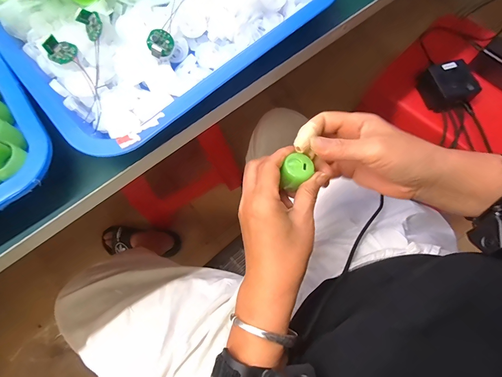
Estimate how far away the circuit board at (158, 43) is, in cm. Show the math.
Edges: (159, 28), (159, 58)
Actual size ~ 2.8 cm
Apparent size = 58 - 28 = 30 px
Focal length ~ 280 px
Depth = focal length * actual size / apparent size = 280 * 2.8 / 30 = 26.1 cm
